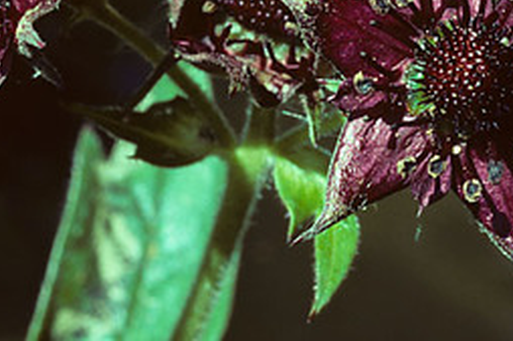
What distance separates the purple flower star shape at x=453, y=87 from the camera? [mm] 117 millimetres from the camera.
